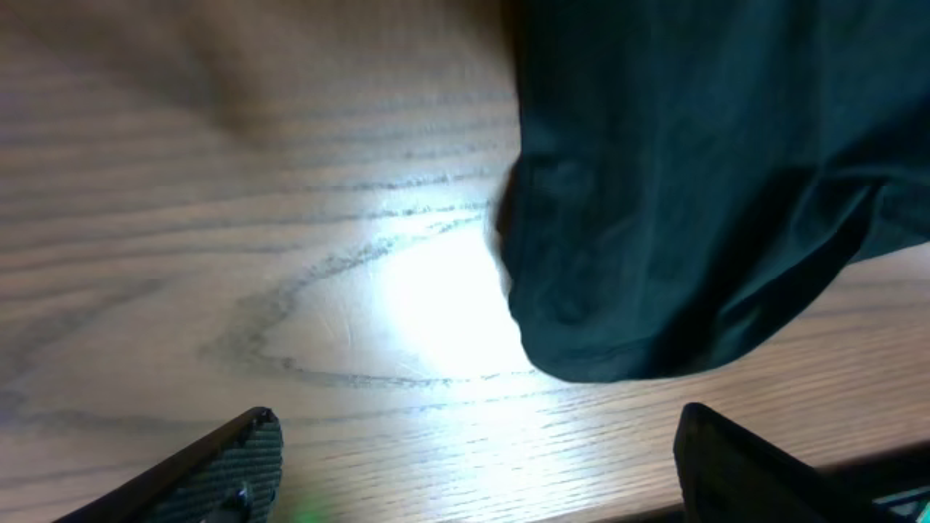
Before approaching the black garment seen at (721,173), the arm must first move 0.090m right and 0.027m up.
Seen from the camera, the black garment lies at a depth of 0.166m.
